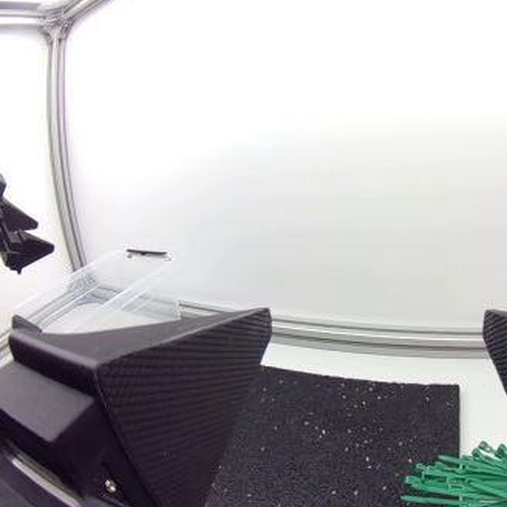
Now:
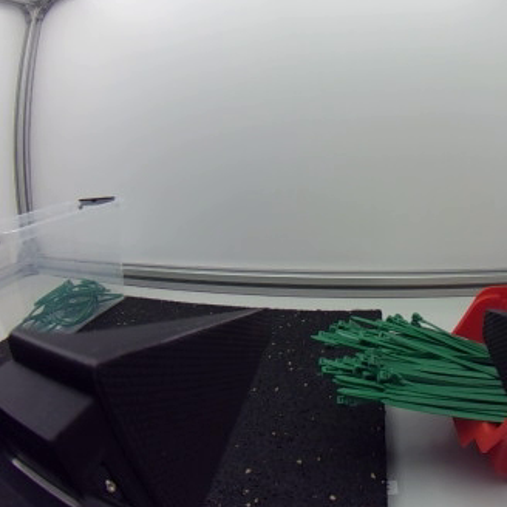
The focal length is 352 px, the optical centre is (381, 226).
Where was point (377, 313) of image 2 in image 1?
[455, 389]
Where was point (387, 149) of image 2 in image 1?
[470, 203]
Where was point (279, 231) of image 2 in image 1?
[348, 286]
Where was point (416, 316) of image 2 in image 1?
[502, 447]
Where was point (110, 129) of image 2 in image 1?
[151, 167]
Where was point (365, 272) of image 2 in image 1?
[441, 331]
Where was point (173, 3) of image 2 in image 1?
[205, 23]
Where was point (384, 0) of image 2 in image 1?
[463, 19]
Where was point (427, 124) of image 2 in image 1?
out of view
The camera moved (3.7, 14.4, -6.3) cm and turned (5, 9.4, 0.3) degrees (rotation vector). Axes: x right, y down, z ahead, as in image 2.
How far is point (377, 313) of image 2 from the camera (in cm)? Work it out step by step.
Same point in image 1: (455, 389)
Lens distortion: too large to triangulate
Estimated depth ≈ 50.9 cm
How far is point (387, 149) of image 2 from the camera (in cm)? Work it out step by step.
Same point in image 1: (470, 203)
Lens distortion: small
Corrected for the turn = (470, 203) rotated by (-5, -9.4, -0.3) degrees = (410, 234)
Shift in y = 234 - 149 = 85 px
Pixels from centre = 234 - 226 = 8 px
Depth = (focal length · move down - pixels from centre · move ahead) / shift = (352 · 14.4 - 8 · (-6.3)) / 85 = (5068.8 - (-50.4)) / 85 = 5119.2 / 85 = 60.2 cm
